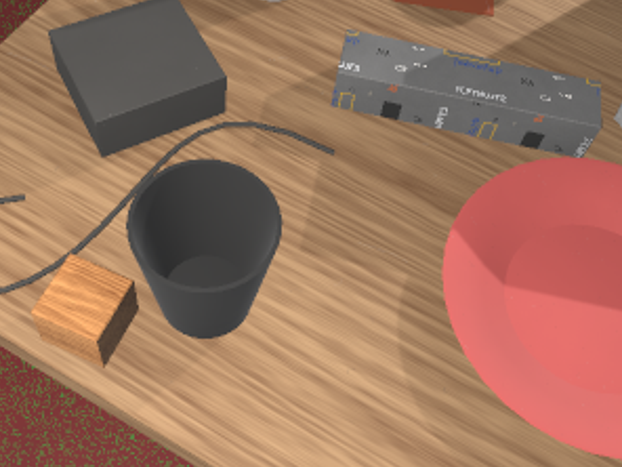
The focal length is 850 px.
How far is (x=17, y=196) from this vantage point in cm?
59.3

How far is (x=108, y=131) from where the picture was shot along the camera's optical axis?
23.53 inches

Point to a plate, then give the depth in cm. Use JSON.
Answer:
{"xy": [606, 308], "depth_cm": 59.6}

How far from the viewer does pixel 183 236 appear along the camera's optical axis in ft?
1.840

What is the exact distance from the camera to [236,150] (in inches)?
25.02

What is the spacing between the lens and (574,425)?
1.764 ft

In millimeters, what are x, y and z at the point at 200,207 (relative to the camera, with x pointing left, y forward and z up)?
(71, 543, 17)

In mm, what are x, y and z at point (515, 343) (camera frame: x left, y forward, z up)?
(-137, 573, -74)

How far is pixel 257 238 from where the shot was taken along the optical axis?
1.770ft

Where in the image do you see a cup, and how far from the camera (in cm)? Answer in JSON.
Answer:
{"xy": [204, 242], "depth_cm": 57.4}

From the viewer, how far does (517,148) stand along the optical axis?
66.3 cm

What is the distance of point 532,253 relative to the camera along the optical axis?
0.612 meters
